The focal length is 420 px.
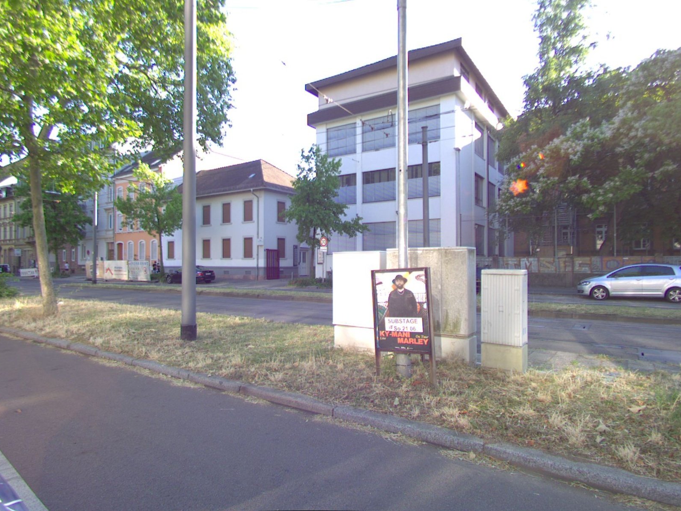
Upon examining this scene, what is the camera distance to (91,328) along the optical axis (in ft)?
26.2

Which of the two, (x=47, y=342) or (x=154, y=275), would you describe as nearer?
(x=47, y=342)

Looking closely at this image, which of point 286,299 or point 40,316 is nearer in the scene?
point 40,316

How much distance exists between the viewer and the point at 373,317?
598 cm

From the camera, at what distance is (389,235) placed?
3035 centimetres

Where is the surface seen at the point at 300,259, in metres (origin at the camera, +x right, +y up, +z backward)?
(-3.93, -0.40, -41.49)

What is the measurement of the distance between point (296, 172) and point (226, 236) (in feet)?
44.4

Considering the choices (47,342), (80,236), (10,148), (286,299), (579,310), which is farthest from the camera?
(80,236)

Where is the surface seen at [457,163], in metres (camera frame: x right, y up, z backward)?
(7.63, 5.87, -28.32)

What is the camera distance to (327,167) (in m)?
27.9

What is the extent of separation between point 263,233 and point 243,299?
1847cm

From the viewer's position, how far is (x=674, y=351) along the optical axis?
7.79 m

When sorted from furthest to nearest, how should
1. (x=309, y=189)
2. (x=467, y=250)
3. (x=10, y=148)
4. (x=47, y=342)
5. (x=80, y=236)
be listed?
(x=80, y=236) → (x=309, y=189) → (x=10, y=148) → (x=47, y=342) → (x=467, y=250)

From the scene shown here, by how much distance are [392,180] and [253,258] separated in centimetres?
1423

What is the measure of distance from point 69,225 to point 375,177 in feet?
120

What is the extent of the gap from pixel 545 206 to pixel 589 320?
16008 millimetres

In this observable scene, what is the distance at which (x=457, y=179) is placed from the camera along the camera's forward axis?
2827 centimetres

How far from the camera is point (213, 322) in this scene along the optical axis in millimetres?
9167

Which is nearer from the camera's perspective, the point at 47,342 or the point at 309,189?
the point at 47,342

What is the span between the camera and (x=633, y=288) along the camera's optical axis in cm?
1857

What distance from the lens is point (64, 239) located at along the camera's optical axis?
47.8 m

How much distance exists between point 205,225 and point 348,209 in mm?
18756

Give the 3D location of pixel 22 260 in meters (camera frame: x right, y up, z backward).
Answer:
(-49.64, -0.82, -63.47)
